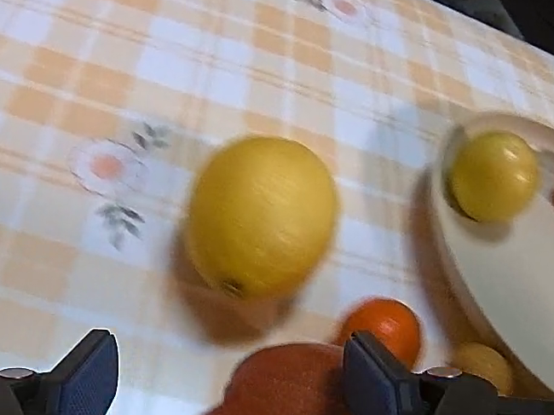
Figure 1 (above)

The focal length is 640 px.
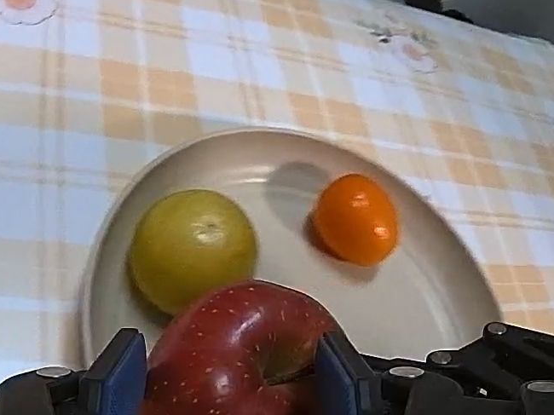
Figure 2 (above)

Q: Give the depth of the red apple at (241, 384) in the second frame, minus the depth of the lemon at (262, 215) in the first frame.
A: -2.7 inches
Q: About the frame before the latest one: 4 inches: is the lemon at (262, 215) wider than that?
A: nope
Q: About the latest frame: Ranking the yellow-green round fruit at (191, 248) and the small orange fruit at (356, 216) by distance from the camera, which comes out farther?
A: the small orange fruit
